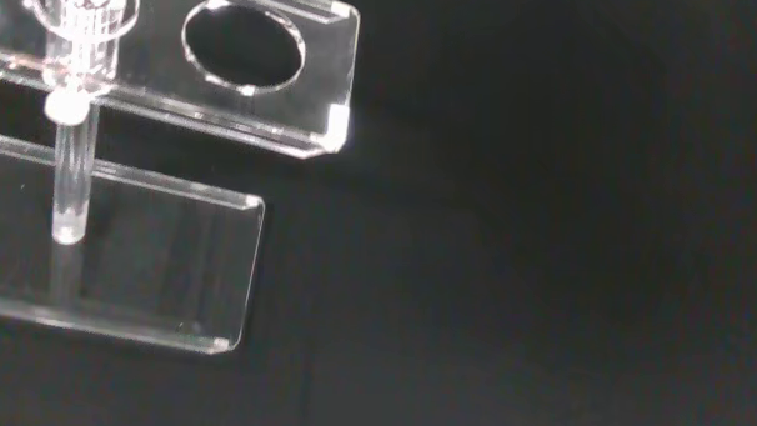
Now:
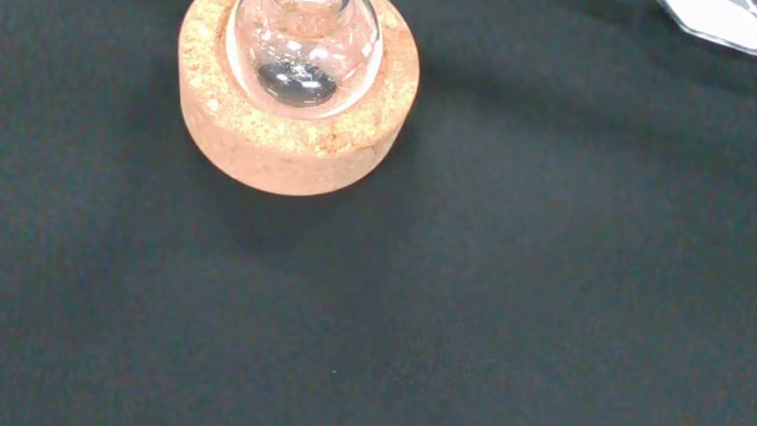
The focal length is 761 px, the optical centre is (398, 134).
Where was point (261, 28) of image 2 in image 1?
out of view
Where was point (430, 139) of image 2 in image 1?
out of view
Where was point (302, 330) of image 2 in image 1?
out of view
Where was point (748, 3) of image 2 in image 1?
out of view
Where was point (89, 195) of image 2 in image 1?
out of view
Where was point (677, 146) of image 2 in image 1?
out of view
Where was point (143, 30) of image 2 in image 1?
out of view
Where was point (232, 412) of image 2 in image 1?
out of view
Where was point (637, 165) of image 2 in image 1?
out of view
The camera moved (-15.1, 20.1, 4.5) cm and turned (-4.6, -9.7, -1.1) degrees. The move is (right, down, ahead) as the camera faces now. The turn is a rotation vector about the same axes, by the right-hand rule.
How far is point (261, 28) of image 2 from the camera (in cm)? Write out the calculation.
Same point in image 1: out of view, so can't triangulate
Estimated depth ≈ 23.4 cm
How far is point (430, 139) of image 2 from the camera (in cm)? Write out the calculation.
Same point in image 1: out of view, so can't triangulate
Estimated depth ≈ 28.0 cm
